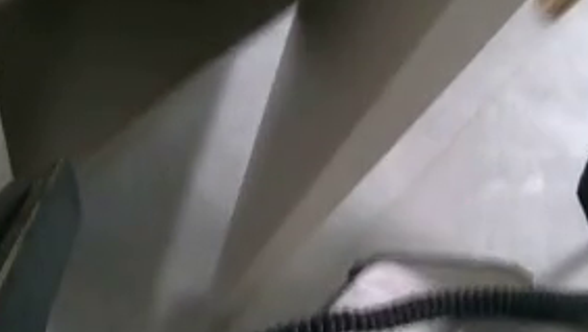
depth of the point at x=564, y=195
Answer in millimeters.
969 mm
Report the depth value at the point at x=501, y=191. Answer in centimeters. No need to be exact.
93 cm
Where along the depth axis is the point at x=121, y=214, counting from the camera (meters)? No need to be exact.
0.74 m
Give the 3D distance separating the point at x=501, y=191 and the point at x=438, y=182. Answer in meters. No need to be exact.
0.09 m
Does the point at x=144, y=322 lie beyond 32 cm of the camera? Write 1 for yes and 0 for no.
1
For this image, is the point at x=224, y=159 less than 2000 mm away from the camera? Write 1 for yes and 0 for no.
1
